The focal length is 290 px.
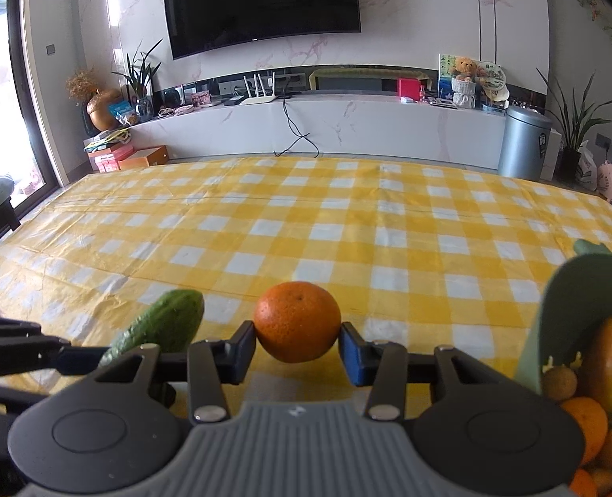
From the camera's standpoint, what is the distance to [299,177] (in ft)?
1.300

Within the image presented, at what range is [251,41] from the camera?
143.8 centimetres

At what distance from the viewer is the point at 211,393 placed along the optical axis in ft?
0.206

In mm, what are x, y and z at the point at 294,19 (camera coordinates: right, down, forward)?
(-53, -1292, 1306)

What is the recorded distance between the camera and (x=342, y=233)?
11.29 inches

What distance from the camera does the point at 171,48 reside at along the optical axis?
1511 millimetres

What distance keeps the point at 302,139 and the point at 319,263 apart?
148.5 cm

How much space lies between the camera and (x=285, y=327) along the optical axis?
0.126 m

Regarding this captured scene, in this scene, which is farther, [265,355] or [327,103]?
[327,103]

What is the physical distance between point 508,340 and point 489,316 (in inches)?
1.03

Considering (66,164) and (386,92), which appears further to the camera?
(66,164)

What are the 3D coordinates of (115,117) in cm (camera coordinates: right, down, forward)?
(-146.9, -103.6, 179.7)

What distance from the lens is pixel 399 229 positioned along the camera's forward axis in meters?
0.285

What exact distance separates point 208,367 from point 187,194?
14.35 inches

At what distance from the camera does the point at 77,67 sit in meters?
1.669

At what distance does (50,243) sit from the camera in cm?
33.4

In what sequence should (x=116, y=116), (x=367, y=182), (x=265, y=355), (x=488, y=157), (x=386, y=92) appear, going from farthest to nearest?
1. (x=116, y=116)
2. (x=386, y=92)
3. (x=488, y=157)
4. (x=367, y=182)
5. (x=265, y=355)

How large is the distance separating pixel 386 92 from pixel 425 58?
0.334 meters

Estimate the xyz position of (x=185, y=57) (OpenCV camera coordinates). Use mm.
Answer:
(-827, -1340, 1632)

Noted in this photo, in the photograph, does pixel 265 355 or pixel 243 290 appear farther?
pixel 243 290

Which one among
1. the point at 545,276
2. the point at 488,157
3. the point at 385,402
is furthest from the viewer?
the point at 488,157

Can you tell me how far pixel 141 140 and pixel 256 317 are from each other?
2.222 m
